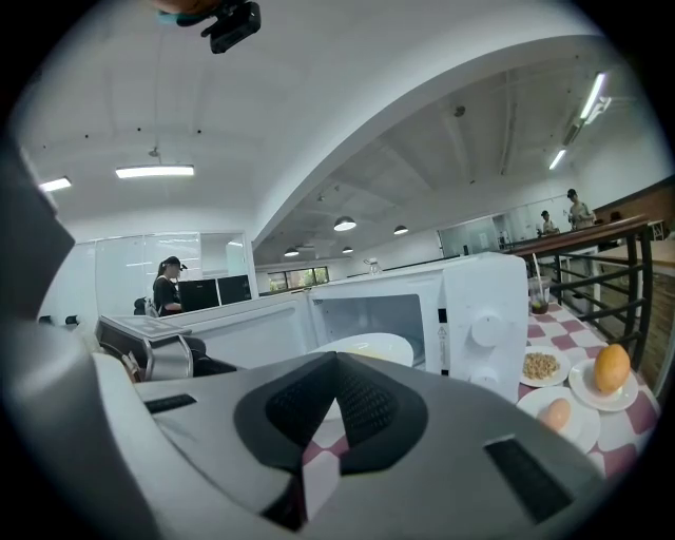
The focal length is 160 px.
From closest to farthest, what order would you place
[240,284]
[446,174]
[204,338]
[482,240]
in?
[204,338]
[240,284]
[446,174]
[482,240]

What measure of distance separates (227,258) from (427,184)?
15.908ft

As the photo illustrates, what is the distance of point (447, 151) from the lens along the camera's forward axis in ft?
7.050

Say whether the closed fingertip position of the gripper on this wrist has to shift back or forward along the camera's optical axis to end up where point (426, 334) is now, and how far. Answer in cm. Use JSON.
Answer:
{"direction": "forward", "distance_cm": 10.8}

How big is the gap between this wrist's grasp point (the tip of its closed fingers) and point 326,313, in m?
0.359

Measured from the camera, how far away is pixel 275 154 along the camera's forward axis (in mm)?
2056

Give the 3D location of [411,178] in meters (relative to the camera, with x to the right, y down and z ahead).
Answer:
(1.705, -2.059, 3.053)

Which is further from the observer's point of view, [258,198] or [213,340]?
[258,198]

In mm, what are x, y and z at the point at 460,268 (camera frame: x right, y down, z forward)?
(141, -3, 152)

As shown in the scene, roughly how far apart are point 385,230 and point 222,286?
449.3 cm

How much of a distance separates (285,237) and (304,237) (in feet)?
1.897

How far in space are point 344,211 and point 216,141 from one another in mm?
3201

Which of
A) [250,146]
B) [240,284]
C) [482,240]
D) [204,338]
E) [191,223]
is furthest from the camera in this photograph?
[482,240]

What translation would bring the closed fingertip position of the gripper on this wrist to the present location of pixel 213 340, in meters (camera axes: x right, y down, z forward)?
(-0.231, 0.082, 0.145)

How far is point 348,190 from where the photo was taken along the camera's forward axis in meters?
3.268

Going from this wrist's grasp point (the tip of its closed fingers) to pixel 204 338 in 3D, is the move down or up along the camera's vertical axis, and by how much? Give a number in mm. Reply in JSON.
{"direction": "down", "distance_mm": 75}

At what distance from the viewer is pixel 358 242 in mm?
5026

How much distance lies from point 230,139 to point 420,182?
3.910m

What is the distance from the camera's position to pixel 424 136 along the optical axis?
1.899 m

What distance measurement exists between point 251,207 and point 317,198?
1.505 meters

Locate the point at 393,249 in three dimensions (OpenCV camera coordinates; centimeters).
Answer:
(180.0, -66.4, 469.2)

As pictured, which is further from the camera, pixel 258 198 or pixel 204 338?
pixel 258 198

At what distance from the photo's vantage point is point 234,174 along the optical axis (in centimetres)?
258.6

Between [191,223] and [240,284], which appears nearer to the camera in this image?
[240,284]

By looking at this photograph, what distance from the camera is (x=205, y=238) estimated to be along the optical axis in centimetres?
262.7

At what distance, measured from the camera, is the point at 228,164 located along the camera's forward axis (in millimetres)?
2262

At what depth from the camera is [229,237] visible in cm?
296.6
